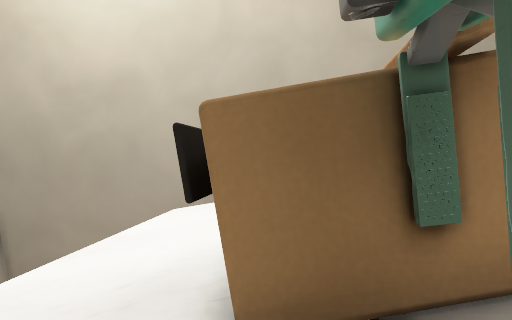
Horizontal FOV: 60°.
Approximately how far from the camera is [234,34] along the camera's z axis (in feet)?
7.489

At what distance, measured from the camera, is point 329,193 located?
9.79 inches

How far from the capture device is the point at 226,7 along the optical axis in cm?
228.5

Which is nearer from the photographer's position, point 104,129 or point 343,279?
point 343,279

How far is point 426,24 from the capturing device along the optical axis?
0.193 meters

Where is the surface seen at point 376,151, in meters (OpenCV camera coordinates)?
(0.068, -0.005, 0.249)

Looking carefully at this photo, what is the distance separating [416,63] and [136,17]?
232.9 centimetres

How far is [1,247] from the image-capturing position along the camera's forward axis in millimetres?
2414

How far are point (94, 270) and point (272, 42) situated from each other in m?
1.878

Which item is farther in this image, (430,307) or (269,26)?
(269,26)

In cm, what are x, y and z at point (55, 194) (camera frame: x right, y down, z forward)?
(-108.1, 18.6, 239.0)

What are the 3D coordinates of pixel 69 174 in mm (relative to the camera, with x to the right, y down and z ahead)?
(-1002, 78, 2380)

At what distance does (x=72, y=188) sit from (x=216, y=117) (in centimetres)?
234.5

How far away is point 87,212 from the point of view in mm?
2373

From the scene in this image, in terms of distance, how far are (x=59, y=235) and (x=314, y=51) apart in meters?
1.665

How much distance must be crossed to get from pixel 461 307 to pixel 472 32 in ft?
0.490

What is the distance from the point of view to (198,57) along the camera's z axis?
7.555 feet

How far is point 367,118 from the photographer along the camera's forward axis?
0.249 metres

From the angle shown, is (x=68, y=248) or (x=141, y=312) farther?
(x=68, y=248)

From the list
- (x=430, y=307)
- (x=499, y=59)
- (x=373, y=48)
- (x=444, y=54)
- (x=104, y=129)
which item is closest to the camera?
(x=499, y=59)

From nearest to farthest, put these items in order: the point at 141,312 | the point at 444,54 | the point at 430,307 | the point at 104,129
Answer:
the point at 444,54 → the point at 430,307 → the point at 141,312 → the point at 104,129

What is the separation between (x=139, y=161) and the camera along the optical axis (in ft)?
7.680

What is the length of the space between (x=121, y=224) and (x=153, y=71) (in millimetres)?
827
